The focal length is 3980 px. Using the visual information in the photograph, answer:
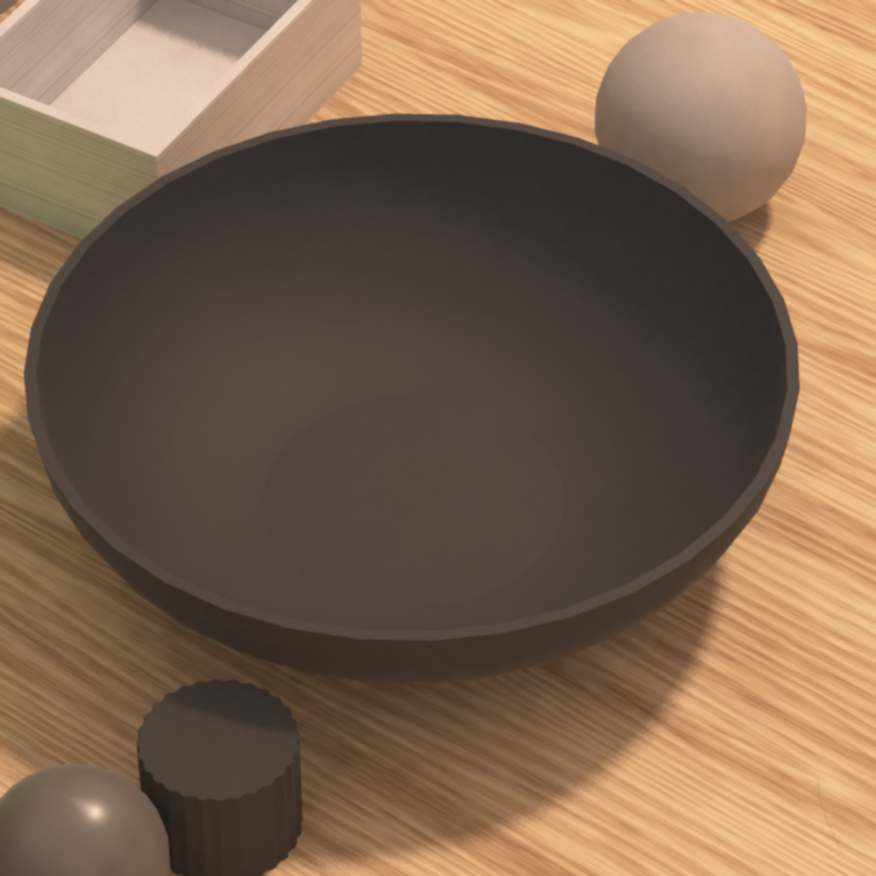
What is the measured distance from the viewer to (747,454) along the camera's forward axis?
97.1 cm

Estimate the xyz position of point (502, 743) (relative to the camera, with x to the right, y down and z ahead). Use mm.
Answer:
(15, 72, 942)

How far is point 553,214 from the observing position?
103.2cm

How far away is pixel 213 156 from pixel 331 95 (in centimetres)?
10.5

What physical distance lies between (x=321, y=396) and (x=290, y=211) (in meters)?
0.05

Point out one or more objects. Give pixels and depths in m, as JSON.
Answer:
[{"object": "ball", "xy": [706, 109], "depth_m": 1.036}]

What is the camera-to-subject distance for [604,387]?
1.02m

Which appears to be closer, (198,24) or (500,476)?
(500,476)

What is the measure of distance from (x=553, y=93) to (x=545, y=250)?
3.86 inches

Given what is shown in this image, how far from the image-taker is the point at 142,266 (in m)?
1.01

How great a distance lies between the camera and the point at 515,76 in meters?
1.12

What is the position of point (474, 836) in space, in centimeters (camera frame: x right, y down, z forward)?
(0.8, 9.2, 92.1)

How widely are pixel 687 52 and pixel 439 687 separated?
19.4 cm

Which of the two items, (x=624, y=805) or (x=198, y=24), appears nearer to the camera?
(x=624, y=805)

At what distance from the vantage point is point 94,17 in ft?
3.66

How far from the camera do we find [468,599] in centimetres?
97.0

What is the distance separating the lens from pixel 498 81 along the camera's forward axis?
1.12 m

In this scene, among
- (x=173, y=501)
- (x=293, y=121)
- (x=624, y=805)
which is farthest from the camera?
(x=293, y=121)
